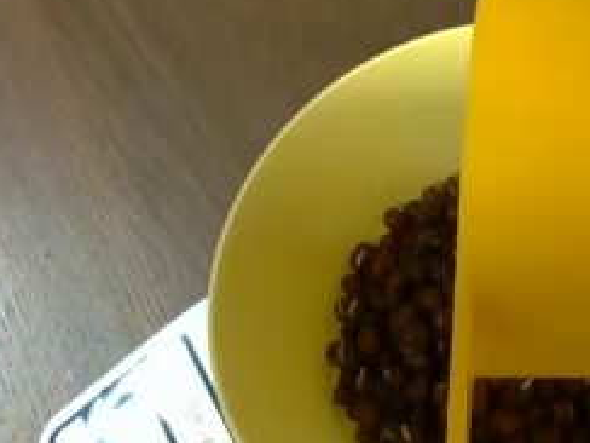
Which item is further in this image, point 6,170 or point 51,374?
point 6,170

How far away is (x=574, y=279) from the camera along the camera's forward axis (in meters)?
0.098

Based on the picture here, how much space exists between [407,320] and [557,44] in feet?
0.328

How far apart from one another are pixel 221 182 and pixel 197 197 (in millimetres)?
10

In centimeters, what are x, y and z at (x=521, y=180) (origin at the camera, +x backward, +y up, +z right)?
(-9.8, 0.5, 2.9)

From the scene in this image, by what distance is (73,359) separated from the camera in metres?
0.291

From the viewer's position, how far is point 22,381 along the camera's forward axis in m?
0.295

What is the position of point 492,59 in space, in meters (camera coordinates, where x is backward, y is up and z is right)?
(-0.100, 0.021, 0.026)

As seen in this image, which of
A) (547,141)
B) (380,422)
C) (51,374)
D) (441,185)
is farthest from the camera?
(51,374)

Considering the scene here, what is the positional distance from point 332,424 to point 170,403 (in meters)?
0.073

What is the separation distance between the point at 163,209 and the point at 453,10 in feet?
0.431

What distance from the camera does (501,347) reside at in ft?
0.337

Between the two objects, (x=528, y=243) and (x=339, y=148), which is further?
(x=339, y=148)

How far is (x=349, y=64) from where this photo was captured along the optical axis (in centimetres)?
30.4

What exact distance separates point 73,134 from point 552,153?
27.3 cm

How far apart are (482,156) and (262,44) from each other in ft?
0.781

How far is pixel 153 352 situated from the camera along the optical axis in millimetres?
253

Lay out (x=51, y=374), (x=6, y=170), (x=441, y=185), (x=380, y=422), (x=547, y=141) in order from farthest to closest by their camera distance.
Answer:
1. (x=6, y=170)
2. (x=51, y=374)
3. (x=441, y=185)
4. (x=380, y=422)
5. (x=547, y=141)

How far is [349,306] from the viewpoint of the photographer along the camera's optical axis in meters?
0.201

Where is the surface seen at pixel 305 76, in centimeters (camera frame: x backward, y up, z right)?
(-31.0, 5.5, 0.6)

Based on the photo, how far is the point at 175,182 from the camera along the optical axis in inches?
12.21

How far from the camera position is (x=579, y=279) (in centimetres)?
9.8
